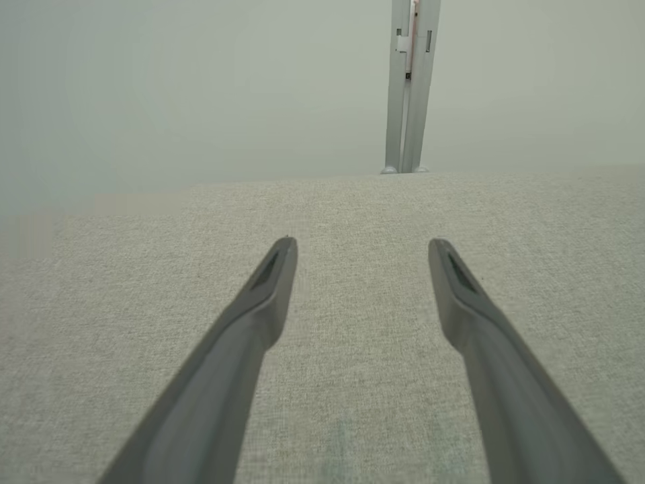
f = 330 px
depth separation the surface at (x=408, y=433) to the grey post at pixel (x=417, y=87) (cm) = 44.3
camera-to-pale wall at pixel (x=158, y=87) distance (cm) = 60.2
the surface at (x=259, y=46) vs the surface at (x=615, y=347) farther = surface at (x=259, y=46)
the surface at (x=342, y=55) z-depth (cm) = 57.4
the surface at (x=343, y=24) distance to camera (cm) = 54.5
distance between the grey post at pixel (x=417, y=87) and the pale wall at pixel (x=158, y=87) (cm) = 47.7
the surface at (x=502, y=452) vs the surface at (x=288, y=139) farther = surface at (x=288, y=139)
